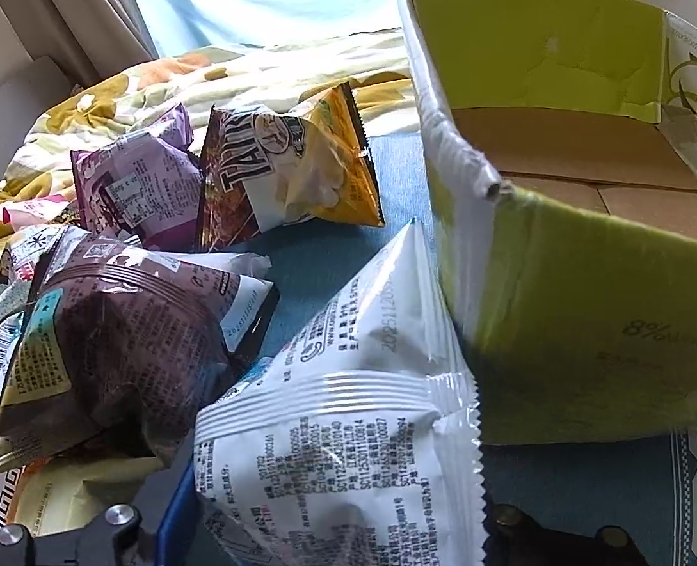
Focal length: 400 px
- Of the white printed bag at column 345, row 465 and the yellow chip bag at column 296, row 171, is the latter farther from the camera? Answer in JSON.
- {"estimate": true}
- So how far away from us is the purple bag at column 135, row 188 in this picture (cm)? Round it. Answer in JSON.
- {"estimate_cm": 24}
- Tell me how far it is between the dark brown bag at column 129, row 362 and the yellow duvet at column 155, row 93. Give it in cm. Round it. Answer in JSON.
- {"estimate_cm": 114}
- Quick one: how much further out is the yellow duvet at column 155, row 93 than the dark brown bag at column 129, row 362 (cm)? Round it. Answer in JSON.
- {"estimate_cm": 84}
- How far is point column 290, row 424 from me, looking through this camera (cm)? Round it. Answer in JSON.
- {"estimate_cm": 8}
